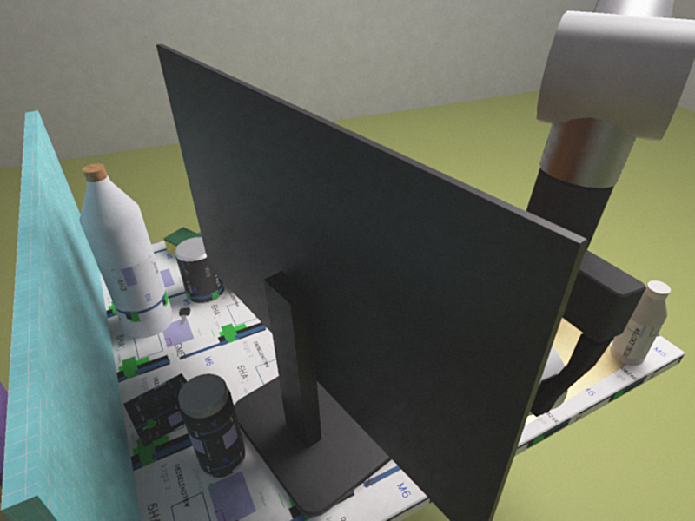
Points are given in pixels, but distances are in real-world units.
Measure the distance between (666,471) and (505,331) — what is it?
1.461 m

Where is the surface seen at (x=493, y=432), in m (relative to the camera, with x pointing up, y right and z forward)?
(-0.129, 0.109, 0.360)

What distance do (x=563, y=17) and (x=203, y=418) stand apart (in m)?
0.533

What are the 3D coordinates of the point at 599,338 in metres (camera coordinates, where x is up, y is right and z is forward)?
(-0.058, 0.189, 0.362)

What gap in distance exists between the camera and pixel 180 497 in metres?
0.631

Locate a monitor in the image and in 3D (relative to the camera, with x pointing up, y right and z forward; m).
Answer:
[370, 297], at (-0.032, 0.020, 0.424)

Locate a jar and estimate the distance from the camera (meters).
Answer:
(212,425), 0.578 meters

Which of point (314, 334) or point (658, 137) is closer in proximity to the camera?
point (658, 137)

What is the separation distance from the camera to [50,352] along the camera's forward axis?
1.447ft

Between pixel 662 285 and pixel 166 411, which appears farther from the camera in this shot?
pixel 662 285

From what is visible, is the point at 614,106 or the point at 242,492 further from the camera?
the point at 242,492

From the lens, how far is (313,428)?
655 millimetres

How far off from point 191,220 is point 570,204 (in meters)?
2.373

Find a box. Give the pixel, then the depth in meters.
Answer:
[156,410], 0.670 meters

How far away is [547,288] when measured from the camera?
268 mm

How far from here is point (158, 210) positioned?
2602 mm

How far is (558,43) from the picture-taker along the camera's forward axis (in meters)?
0.311

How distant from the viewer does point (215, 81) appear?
0.503m

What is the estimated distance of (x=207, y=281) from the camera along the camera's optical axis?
2.962 feet

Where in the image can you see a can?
(197,272)

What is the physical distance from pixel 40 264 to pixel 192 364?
35.2cm
